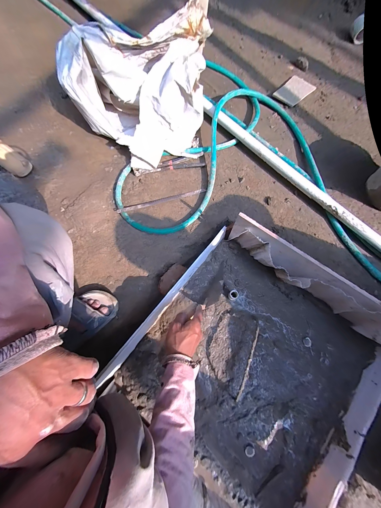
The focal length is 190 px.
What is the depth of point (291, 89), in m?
0.760
